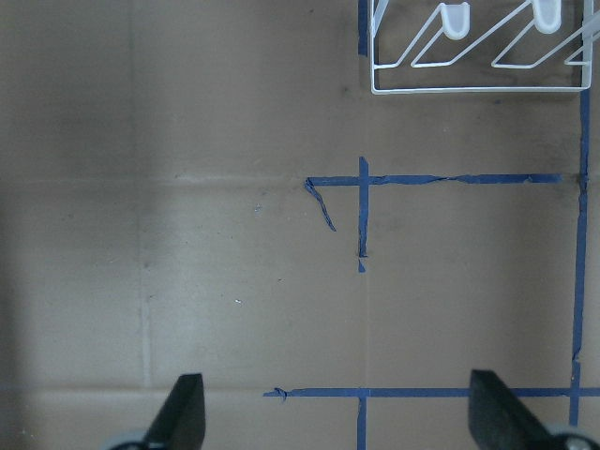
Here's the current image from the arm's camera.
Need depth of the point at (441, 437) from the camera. 19.6 inches
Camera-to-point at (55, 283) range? 19.6 inches
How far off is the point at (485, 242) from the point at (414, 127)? 5.8 inches
